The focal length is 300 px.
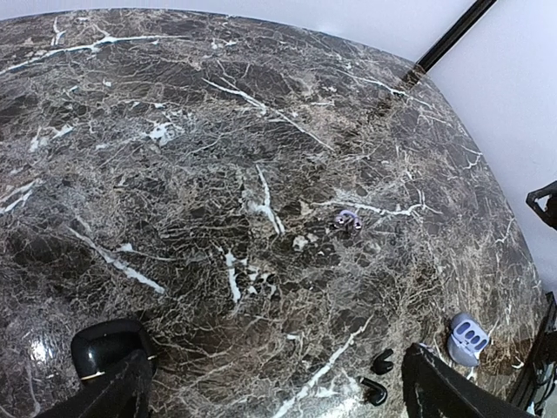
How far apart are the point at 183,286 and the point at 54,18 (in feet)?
1.25

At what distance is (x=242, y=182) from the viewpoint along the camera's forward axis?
0.27 metres

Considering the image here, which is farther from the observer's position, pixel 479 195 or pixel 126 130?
pixel 479 195

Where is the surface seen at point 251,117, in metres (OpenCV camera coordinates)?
(-0.021, -0.099, 0.307)

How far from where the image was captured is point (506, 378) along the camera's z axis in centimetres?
30.0

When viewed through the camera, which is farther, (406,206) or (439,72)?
(439,72)

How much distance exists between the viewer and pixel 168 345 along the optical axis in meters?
0.18

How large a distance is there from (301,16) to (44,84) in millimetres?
456

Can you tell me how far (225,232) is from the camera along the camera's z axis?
0.774 feet

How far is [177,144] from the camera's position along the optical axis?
0.25m

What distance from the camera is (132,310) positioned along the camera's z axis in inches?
7.10

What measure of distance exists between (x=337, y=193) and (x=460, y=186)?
0.30 metres

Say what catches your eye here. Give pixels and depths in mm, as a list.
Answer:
- lilac charging case (468, 338): 268 mm

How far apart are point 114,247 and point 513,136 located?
0.84m

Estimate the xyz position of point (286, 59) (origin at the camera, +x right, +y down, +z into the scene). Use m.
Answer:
(0.022, -0.216, 0.393)

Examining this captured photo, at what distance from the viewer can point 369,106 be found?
425mm

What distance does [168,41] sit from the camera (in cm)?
31.4

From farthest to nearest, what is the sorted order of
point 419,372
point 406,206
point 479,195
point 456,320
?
point 479,195, point 406,206, point 456,320, point 419,372
